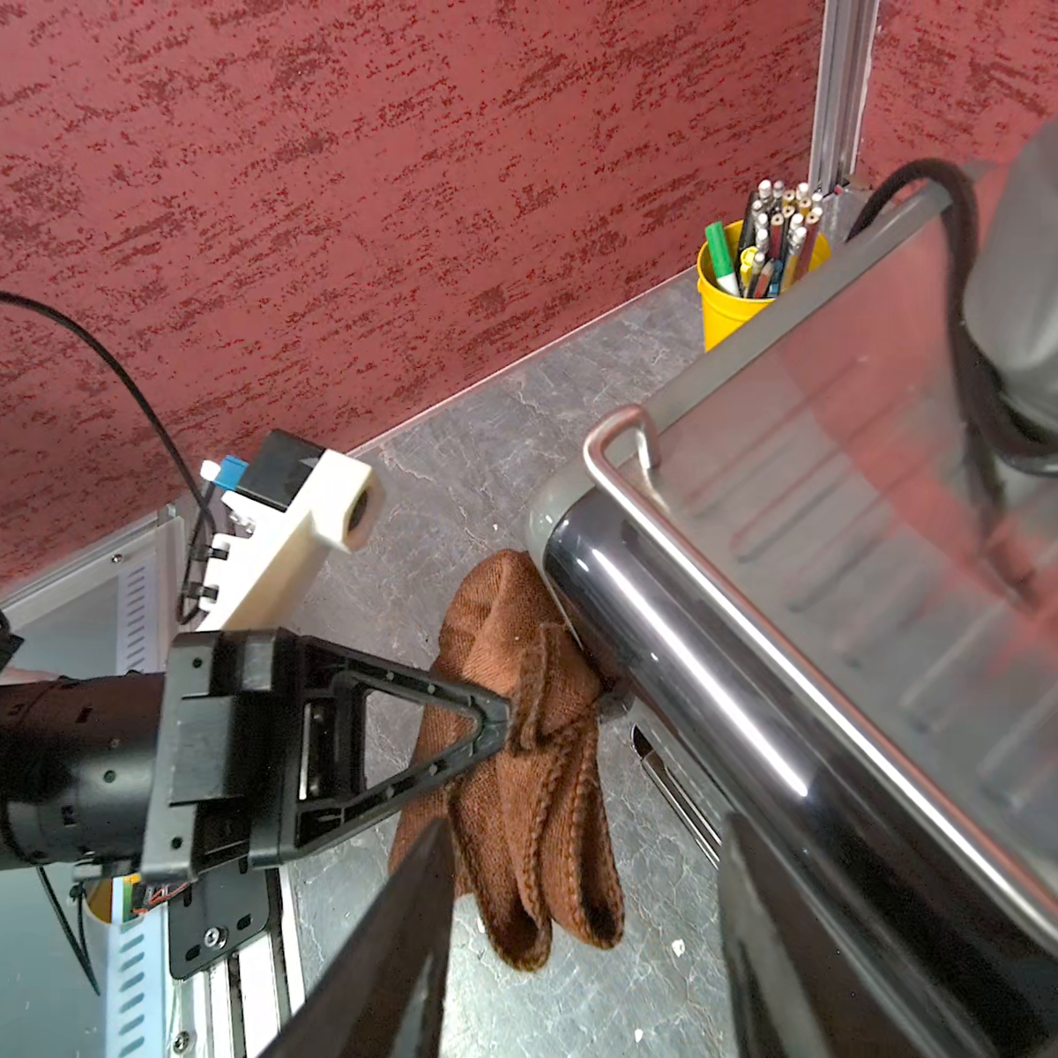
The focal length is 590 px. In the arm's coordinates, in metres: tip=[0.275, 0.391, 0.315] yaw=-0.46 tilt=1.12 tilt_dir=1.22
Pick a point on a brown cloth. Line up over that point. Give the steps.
Brown cloth: pixel (525, 809)
Where the gripper would land: (695, 960)
Error right in the image ~ -0.041 m
Error up in the image ~ 0.031 m
Image right, in the arm's axes = (cos(yaw), sin(yaw)) = (cos(-0.46), sin(-0.46)) = (0.896, -0.444)
Image up, in the arm's axes = (-sin(yaw), cos(yaw)) = (0.444, 0.896)
Move = error right * image right + error up * image up = -0.041 * (0.896, -0.444) + 0.031 * (0.444, 0.896) = (-0.023, 0.046) m
Goal = tip + move = (0.275, 0.391) + (-0.023, 0.046) = (0.252, 0.437) m
Distance to move = sqrt((-0.023)**2 + 0.046**2) = 0.051 m
Lined up before the move (within 0.02 m)? 0.051 >= 0.02, so no
